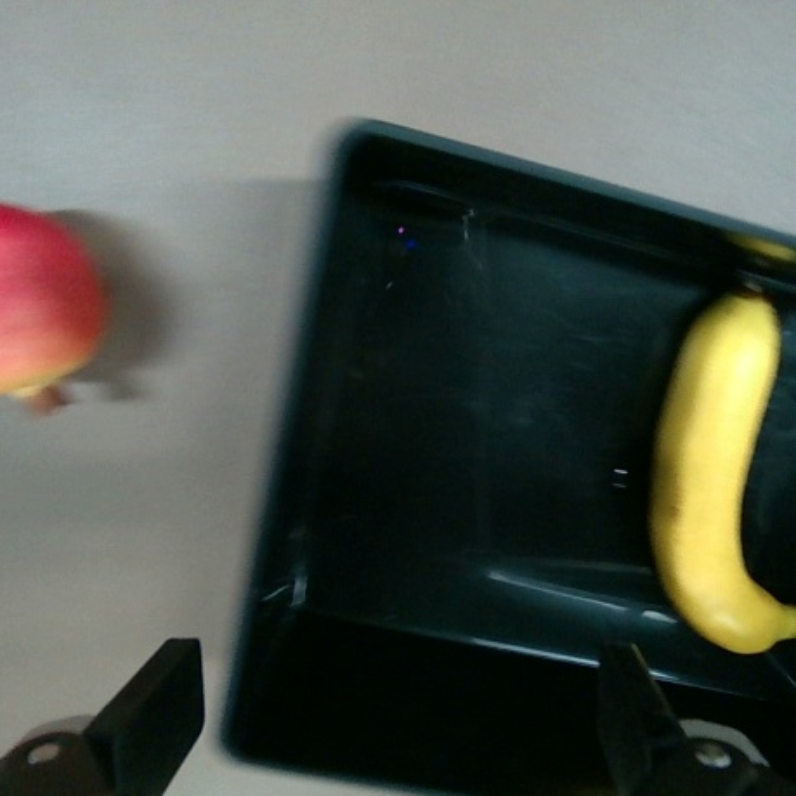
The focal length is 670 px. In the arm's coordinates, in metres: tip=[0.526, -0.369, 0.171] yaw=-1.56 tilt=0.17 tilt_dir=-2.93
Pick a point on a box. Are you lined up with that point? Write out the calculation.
Box: pixel (439, 486)
Where the gripper would land: (409, 459)
Gap right in the picture: about 0.015 m
Gap up in the picture: about -0.014 m
Picture right, in the arm's axes = (cos(yaw), sin(yaw)) = (cos(-1.56), sin(-1.56)) = (0.011, -1.000)
Picture up, in the arm's axes = (-sin(yaw), cos(yaw)) = (1.000, 0.011)
Move = gap right * picture right + gap up * picture up = 0.015 * (0.011, -1.000) + (-0.014) * (1.000, 0.011) = (-0.014, -0.015) m
Goal = tip + move = (0.526, -0.369) + (-0.014, -0.015) = (0.512, -0.384) m
Length of the move = sqrt((-0.014)^2 + (-0.015)^2) = 0.021 m
Lined up (within 0.02 m)? 0.021 >= 0.02, so no
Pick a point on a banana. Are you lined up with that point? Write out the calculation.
Banana: pixel (717, 467)
Where the gripper would land: (409, 459)
Gap right in the picture: about 0.138 m
Gap up in the picture: about 0.005 m
Picture right, in the arm's axes = (cos(yaw), sin(yaw)) = (cos(-1.56), sin(-1.56)) = (0.011, -1.000)
Picture up, in the arm's axes = (-sin(yaw), cos(yaw)) = (1.000, 0.011)
Move = gap right * picture right + gap up * picture up = 0.138 * (0.011, -1.000) + 0.005 * (1.000, 0.011) = (0.007, -0.138) m
Goal = tip + move = (0.526, -0.369) + (0.007, -0.138) = (0.533, -0.507) m
Length of the move = sqrt(0.007^2 + (-0.138)^2) = 0.138 m
Lined up (within 0.02 m)? 0.138 >= 0.02, so no
